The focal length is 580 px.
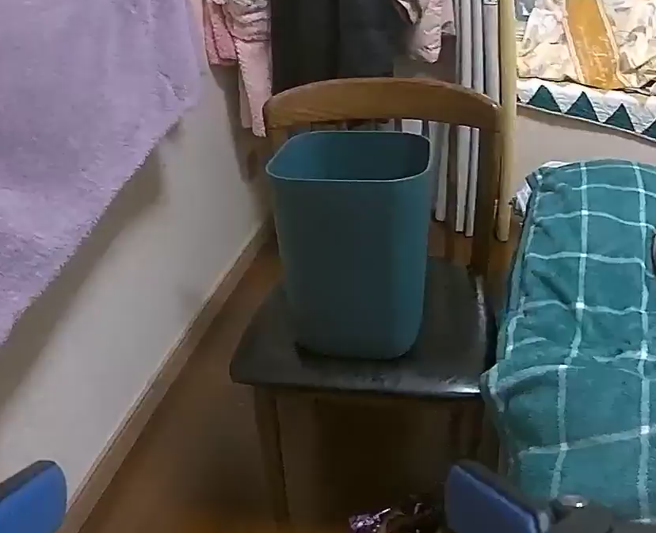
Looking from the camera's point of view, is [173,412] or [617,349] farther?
[173,412]

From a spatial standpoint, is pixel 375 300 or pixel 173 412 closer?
pixel 375 300

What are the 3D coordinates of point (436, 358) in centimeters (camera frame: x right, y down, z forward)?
(16.5, 13.6, 88.0)

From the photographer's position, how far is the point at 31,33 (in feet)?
2.435

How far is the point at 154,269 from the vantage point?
140.4 centimetres

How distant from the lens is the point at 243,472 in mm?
1248

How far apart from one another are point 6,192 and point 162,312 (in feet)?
2.505

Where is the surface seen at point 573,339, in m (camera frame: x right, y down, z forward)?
(0.335, 0.091, 0.752)

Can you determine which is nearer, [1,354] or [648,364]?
[648,364]

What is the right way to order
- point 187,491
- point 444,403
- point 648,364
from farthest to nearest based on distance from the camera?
point 187,491, point 444,403, point 648,364

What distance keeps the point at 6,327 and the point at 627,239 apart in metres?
0.908

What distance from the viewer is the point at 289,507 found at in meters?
1.158

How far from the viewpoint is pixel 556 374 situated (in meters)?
0.667

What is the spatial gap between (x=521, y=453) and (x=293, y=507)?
650 millimetres

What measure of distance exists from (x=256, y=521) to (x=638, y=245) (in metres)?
0.899

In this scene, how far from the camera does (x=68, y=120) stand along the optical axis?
85.1 cm

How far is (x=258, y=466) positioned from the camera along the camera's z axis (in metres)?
1.264

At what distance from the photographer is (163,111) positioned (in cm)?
108.1

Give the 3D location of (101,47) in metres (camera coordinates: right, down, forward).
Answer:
(-0.380, -0.389, 0.921)

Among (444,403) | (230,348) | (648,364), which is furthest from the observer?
(230,348)

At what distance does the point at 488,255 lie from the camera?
44.02 inches

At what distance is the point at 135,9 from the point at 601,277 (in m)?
0.923

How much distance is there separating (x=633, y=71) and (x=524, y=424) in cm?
162.4
